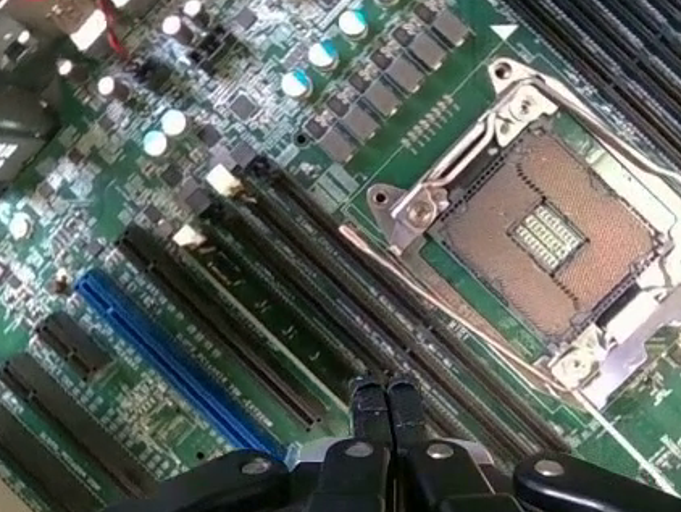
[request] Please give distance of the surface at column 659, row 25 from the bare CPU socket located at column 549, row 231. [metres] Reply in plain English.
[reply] roughly 0.071 metres
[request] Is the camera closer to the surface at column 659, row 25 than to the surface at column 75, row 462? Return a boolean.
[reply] True
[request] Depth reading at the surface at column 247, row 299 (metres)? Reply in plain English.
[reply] It's about 0.211 metres away.
